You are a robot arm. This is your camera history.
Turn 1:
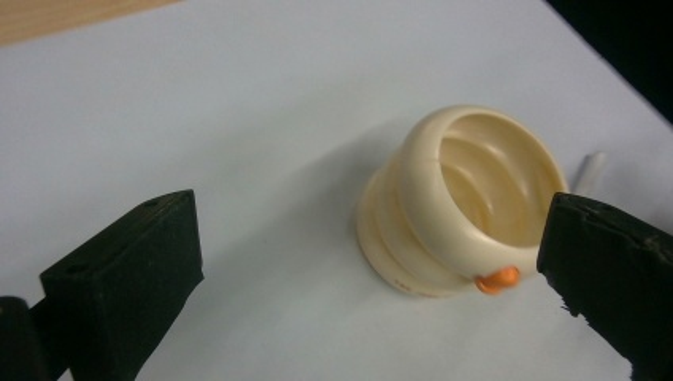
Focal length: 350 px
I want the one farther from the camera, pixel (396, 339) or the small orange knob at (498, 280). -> pixel (396, 339)
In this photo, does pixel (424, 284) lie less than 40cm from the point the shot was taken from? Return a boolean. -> true
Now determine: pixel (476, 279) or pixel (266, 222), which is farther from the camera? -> pixel (266, 222)
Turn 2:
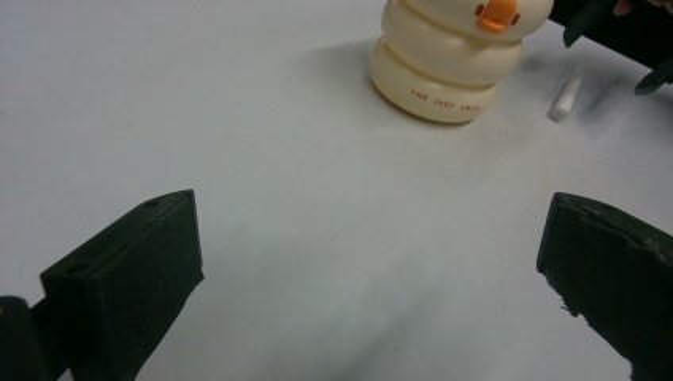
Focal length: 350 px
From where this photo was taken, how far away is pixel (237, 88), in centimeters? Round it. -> 23cm
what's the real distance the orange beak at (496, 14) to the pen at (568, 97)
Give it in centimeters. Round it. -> 18cm
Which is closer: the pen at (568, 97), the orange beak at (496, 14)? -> the orange beak
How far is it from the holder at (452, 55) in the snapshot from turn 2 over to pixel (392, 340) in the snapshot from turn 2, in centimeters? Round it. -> 17cm
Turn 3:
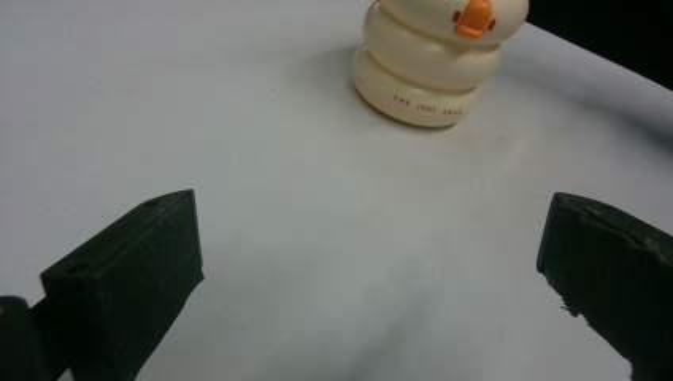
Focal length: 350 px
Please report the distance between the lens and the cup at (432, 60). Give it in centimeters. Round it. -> 22cm
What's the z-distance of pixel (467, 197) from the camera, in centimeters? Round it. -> 22cm
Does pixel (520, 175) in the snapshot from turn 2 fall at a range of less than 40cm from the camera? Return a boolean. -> true
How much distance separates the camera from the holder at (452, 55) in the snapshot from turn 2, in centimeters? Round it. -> 21cm
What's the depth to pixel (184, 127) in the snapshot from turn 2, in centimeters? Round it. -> 20cm
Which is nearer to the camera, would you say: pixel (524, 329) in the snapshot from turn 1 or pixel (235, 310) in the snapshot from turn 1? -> pixel (235, 310) in the snapshot from turn 1
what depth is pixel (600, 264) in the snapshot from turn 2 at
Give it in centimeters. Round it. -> 7cm
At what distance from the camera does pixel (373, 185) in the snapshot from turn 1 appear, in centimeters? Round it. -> 23cm
